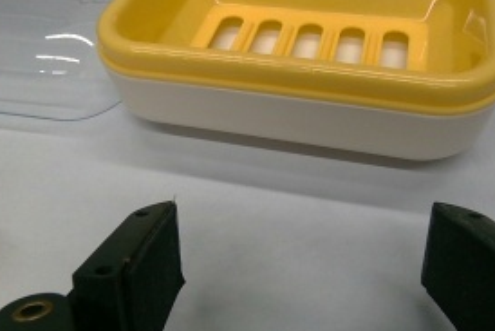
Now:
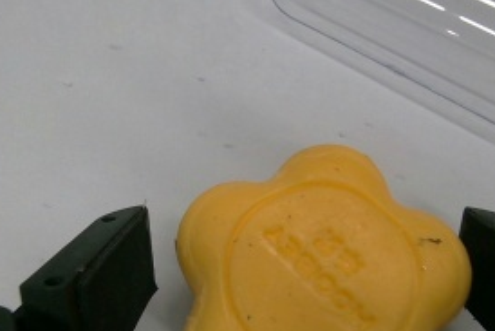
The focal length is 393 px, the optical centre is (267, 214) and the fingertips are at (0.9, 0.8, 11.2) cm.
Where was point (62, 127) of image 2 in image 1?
out of view
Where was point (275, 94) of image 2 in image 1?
out of view
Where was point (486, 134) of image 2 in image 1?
[37, 128]
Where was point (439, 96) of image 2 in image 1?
out of view
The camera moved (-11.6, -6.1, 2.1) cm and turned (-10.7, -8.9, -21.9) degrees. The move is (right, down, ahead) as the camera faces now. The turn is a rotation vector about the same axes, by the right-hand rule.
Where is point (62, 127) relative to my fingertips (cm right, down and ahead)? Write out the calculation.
In image 1: out of view, so can't triangulate
Estimated depth ≈ 13.3 cm
Right of the camera = (x − centre x) × depth / focal length = (62 − 267) × 13.3 / 393 = -6.9 cm
Down from the camera = (y − centre y) × depth / focal length = (127 − 214) × 13.3 / 393 = -2.9 cm
Offset = (right, down, depth) − fingertips = (-6.9, -2.9, 13.3) − (0.9, 0.8, 11.2) = (-7.8, -3.7, 2.1) cm
Between the fingers? no
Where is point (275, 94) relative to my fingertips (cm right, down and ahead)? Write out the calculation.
In image 1: out of view, so can't triangulate
Estimated depth ≈ 13.7 cm
Right of the camera = (x − centre x) × depth / focal length = (275 − 267) × 13.7 / 393 = 0.3 cm
Down from the camera = (y − centre y) × depth / focal length = (94 − 214) × 13.7 / 393 = -4.2 cm
Offset = (right, down, depth) − fingertips = (0.3, -4.2, 13.7) − (0.9, 0.8, 11.2) = (-0.6, -5.0, 2.5) cm
Between the fingers? no
